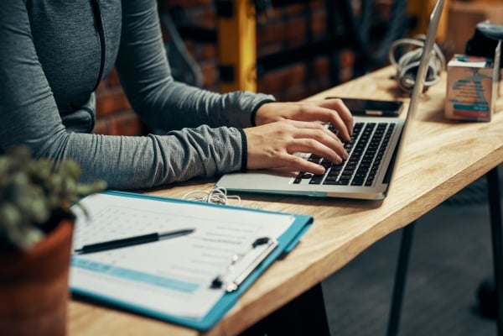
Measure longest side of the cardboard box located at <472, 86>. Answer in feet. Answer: Approximately 0.5 feet.
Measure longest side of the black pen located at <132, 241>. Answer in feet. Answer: Approximately 0.5 feet.
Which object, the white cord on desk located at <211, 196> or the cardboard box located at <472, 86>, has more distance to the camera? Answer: The cardboard box.
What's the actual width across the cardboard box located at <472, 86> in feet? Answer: Approximately 0.3 feet.
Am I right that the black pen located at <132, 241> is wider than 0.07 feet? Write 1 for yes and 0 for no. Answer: 0
